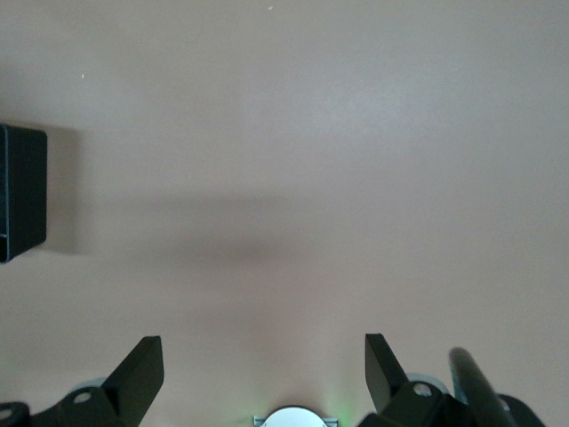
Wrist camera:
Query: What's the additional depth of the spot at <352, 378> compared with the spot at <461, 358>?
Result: 59.1 cm
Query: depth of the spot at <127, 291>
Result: 71.1 cm
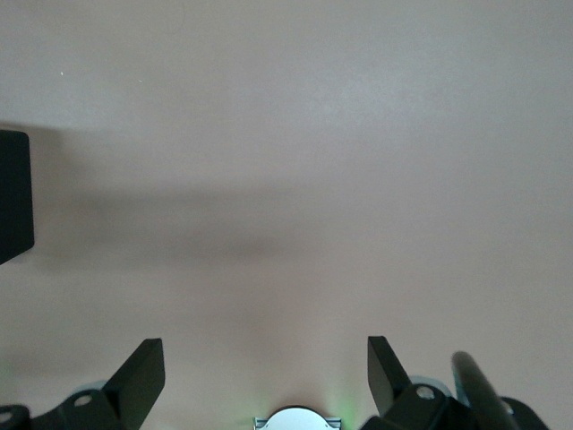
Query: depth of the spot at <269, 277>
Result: 67.2 cm
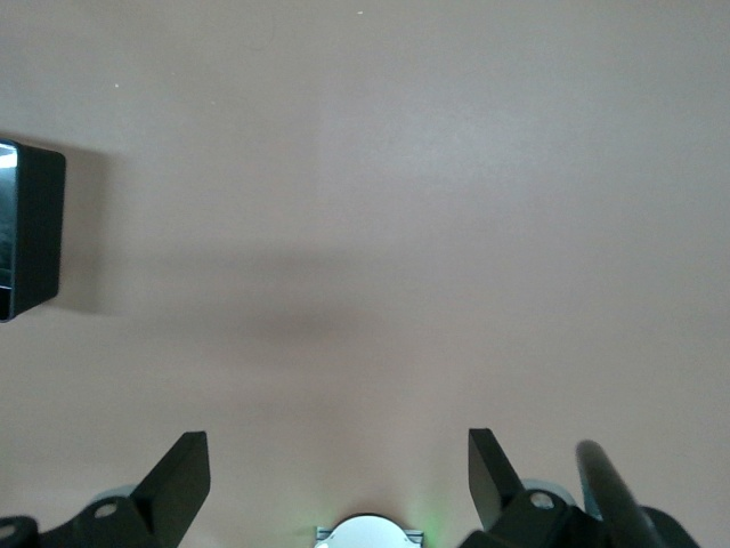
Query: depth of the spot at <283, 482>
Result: 75.2 cm
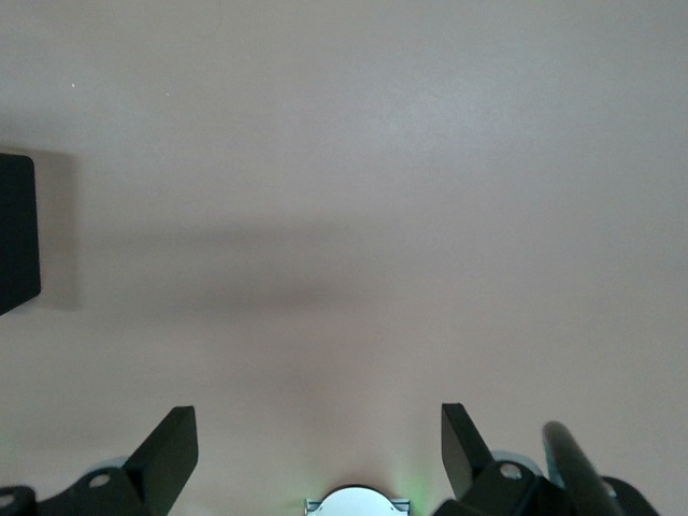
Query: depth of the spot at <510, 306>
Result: 64.5 cm
